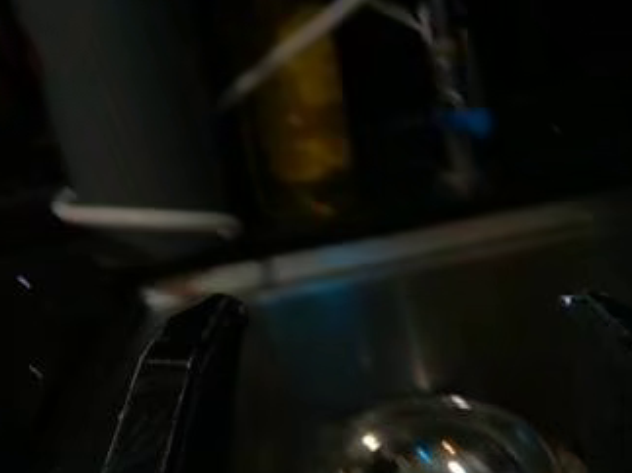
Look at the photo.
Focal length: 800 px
The distance from the camera to the surface at [77, 174] is 560 millimeters.
Given the surface at [106, 472] and the surface at [480, 100], the farther one from the lens is the surface at [480, 100].
The surface at [75, 174] appears at a camera distance of 561 millimeters.
The distance between the lens and the surface at [257, 169] is 625 millimeters.
Looking through the camera, the surface at [38, 75] is about 546 millimeters away.
